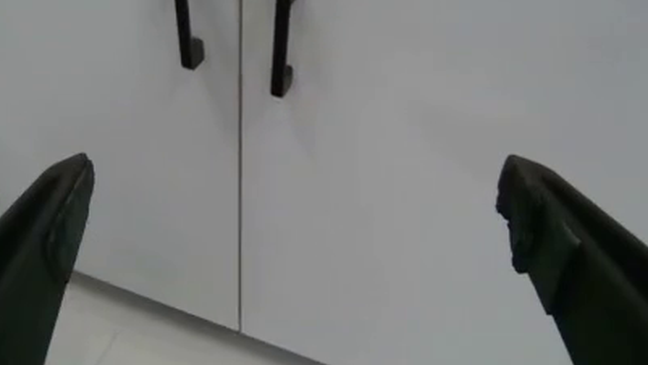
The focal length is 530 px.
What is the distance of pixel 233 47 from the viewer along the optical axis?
42.3 centimetres

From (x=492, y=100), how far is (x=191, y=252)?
1.387 ft

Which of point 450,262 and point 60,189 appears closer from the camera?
point 60,189

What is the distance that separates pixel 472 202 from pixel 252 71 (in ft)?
0.707

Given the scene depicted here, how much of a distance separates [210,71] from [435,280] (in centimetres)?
30.3

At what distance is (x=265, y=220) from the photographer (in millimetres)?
567

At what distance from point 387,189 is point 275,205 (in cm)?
12.5

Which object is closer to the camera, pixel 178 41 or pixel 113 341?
pixel 178 41

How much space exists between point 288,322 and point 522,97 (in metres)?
0.448

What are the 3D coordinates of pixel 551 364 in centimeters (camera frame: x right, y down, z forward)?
(23.8, 19.3, 58.8)

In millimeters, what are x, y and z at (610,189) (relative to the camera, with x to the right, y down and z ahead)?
(209, 5, 416)

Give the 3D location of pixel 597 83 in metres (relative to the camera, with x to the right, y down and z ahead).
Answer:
(0.174, -0.064, 0.362)

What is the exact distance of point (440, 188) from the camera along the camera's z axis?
46.3 cm

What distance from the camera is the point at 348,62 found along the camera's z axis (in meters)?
0.403

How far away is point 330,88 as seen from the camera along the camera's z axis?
1.389ft

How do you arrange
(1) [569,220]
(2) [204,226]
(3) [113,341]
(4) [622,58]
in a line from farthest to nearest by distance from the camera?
(3) [113,341] > (2) [204,226] > (4) [622,58] > (1) [569,220]

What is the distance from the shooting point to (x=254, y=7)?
0.393 m

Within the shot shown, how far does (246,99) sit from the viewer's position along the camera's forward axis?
0.456 metres

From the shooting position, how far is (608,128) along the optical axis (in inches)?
15.06

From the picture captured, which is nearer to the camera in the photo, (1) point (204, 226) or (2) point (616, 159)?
(2) point (616, 159)

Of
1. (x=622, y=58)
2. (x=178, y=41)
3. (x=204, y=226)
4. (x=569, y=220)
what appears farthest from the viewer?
(x=204, y=226)

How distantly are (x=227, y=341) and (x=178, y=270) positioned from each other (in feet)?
0.717

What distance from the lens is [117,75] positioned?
18.94 inches
